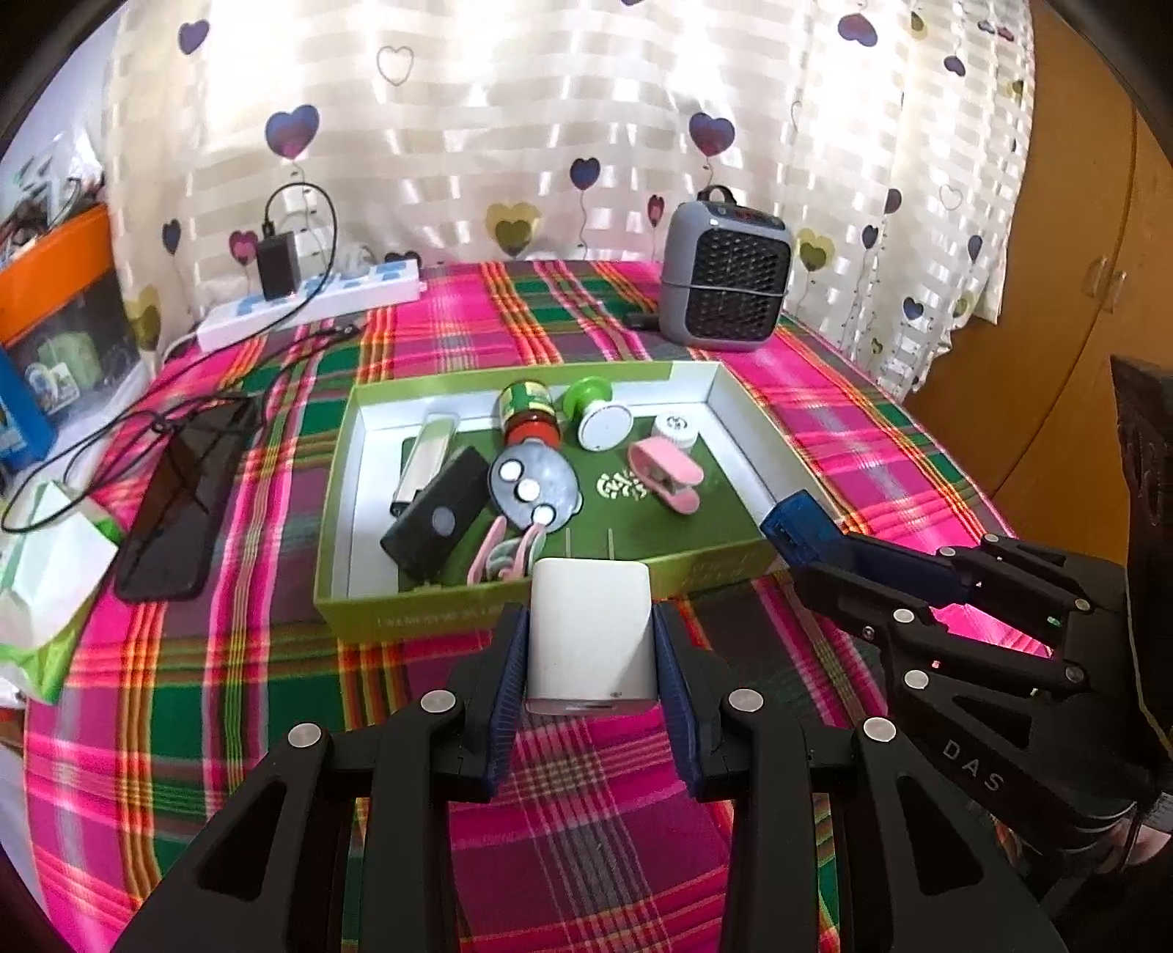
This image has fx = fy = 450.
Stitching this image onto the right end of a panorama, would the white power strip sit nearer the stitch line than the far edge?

Yes.

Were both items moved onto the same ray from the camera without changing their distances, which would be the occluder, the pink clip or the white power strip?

The pink clip.

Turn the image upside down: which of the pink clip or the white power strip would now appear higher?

The pink clip.

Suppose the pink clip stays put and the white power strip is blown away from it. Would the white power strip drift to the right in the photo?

No.

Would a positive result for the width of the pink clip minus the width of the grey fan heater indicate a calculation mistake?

Yes.

